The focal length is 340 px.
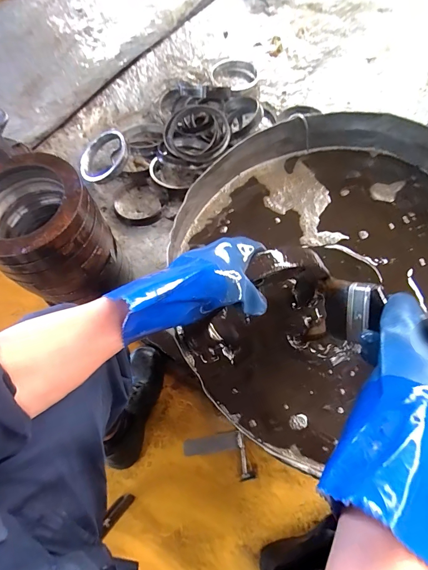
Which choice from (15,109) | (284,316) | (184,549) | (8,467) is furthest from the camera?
(15,109)

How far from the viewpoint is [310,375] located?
0.50m

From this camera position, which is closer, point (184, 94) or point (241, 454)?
point (241, 454)

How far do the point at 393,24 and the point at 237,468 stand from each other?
63.81 inches

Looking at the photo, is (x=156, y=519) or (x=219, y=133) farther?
(x=219, y=133)

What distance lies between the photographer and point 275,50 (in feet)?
4.08

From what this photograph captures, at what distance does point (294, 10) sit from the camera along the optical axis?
1.31 meters

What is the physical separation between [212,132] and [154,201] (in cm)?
27.5

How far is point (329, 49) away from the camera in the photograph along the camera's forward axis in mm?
1217

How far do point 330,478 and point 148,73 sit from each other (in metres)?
1.38

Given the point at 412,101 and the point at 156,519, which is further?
the point at 412,101

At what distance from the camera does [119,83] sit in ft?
3.86

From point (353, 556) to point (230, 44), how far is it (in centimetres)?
155.2

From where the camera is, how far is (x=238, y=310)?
53.7 centimetres

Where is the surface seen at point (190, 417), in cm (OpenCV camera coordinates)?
(-5.5, 31.0, 78.4)

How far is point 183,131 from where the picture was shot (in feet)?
3.52

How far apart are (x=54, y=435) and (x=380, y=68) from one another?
1.42 metres

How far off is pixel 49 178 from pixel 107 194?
406 mm

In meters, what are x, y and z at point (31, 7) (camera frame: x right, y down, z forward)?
(-0.797, -1.216, 1.471)

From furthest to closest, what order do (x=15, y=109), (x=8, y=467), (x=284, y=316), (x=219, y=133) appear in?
(x=15, y=109) → (x=219, y=133) → (x=284, y=316) → (x=8, y=467)

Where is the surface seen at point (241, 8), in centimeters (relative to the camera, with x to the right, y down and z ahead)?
(10.9, -109.8, 133.4)

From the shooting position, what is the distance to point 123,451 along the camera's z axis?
714 mm

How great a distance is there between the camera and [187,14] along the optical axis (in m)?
1.36
